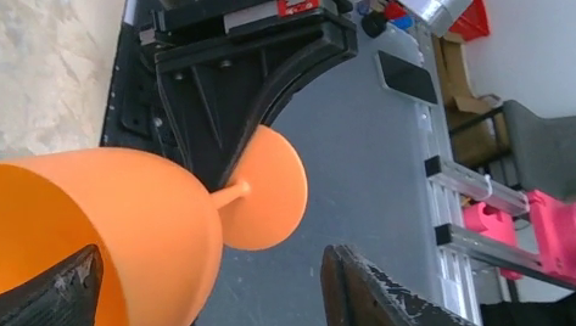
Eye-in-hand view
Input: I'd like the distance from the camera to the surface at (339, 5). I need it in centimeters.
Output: 25.9 centimeters
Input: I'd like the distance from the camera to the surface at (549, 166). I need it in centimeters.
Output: 231.4 centimeters
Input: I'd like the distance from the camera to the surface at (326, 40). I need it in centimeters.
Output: 24.5 centimeters
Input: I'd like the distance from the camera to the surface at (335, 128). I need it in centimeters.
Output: 72.0 centimeters
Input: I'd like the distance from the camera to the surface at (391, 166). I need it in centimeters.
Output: 77.7 centimeters
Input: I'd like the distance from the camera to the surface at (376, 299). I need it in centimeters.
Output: 10.3 centimeters
